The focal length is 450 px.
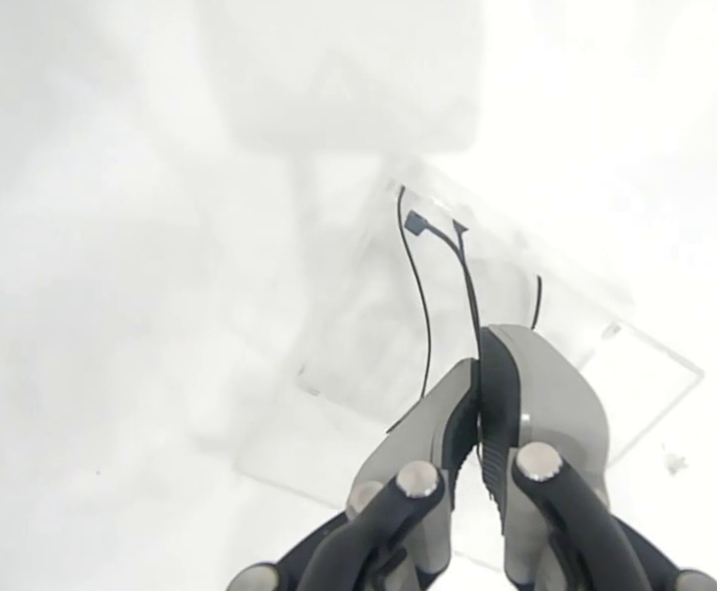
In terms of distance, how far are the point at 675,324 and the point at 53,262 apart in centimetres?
19.5

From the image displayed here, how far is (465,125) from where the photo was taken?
0.411ft

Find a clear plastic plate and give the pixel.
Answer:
(648, 382)

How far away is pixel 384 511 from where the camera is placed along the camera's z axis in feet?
0.253

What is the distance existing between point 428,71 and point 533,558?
119 mm

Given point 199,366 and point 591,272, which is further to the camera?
point 199,366

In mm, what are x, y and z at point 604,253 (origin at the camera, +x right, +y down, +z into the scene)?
(77, -14, 128)

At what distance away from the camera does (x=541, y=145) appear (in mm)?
122

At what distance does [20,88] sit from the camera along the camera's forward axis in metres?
0.146

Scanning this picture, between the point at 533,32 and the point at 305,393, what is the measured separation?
0.426ft

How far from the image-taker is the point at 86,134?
147 mm

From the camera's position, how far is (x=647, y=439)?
147 mm

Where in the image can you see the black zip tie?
(465,282)

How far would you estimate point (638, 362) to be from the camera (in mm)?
137

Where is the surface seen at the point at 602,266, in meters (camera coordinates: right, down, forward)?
(0.077, -0.010, 0.129)

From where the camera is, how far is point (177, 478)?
19.0 centimetres

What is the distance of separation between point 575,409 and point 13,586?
0.858ft

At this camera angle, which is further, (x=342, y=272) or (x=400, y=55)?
(x=342, y=272)

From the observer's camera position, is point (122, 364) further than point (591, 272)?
Yes
